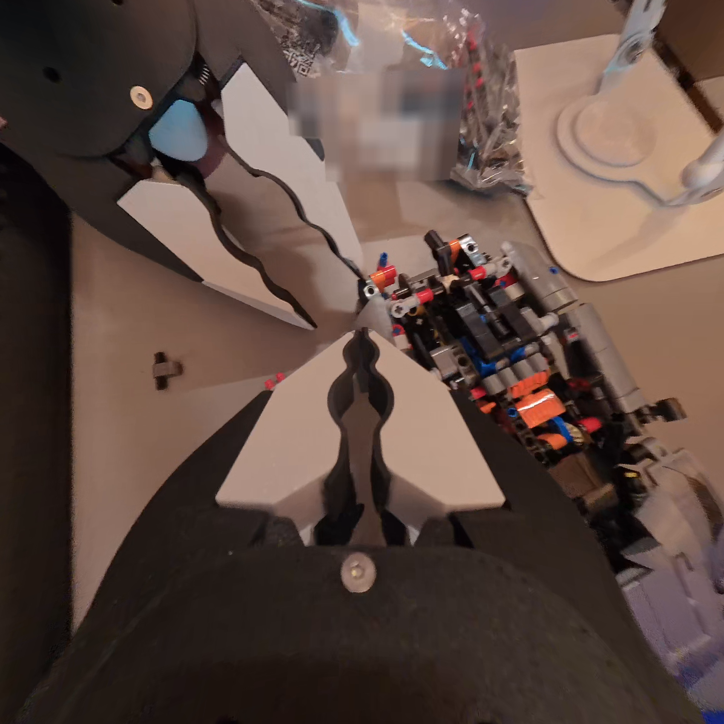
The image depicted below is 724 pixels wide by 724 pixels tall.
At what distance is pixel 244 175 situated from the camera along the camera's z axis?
23.4 centimetres

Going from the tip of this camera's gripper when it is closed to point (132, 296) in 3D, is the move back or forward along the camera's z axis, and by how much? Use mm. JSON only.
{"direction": "forward", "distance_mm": 54}

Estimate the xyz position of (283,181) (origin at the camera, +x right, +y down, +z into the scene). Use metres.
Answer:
(-0.035, -0.079, 0.134)

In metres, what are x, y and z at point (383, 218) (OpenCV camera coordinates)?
(0.016, -0.107, 0.226)

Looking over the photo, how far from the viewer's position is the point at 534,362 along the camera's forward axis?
0.458 feet

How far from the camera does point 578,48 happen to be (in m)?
0.270

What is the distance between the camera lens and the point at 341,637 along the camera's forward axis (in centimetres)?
4.3

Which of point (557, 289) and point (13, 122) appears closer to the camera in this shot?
point (13, 122)

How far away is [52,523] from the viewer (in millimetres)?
161

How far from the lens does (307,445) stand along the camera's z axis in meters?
0.076

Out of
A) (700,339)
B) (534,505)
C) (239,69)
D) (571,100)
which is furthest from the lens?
(571,100)

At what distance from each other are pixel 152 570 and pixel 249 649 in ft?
0.079

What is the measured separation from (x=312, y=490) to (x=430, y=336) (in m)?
0.108

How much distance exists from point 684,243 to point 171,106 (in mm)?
322

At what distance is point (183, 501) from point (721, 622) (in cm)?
21.0

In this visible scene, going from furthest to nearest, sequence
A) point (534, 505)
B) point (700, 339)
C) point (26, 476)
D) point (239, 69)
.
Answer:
point (700, 339) > point (26, 476) > point (239, 69) > point (534, 505)

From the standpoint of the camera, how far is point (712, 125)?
253mm

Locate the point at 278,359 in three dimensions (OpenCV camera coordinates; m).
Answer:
(-0.054, -0.002, 0.197)

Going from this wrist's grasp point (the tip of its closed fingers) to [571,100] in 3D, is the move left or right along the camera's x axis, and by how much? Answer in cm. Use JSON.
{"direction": "right", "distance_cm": 17.5}

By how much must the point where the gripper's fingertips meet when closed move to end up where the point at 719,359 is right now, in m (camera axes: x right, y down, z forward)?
(0.233, 0.013, 0.046)

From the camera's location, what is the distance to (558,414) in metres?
0.146

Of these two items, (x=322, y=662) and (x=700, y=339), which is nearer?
(x=322, y=662)

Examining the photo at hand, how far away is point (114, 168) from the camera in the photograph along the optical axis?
113mm

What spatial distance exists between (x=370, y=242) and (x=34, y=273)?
8.56 inches

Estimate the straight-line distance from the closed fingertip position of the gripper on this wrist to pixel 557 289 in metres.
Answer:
0.101

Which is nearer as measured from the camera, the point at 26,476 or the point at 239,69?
the point at 239,69

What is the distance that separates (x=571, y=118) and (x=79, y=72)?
31.3cm
